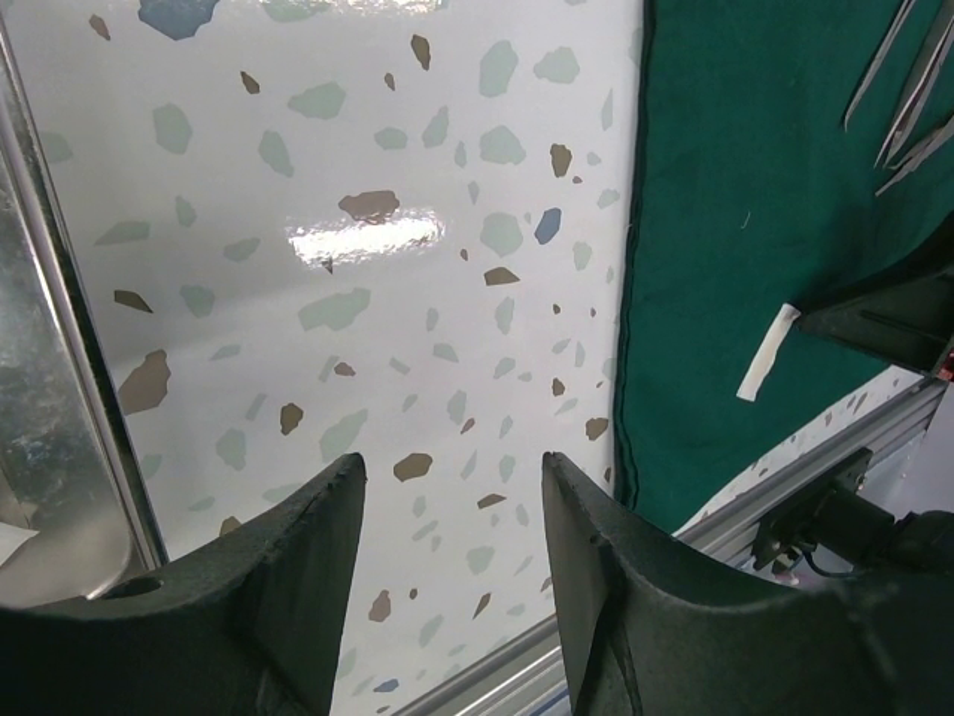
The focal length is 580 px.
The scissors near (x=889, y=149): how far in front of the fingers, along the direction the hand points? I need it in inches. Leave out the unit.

10.8

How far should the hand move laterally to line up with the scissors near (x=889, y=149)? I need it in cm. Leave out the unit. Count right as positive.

27.6

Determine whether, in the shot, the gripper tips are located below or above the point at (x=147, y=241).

below

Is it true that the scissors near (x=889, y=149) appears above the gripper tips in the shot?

yes

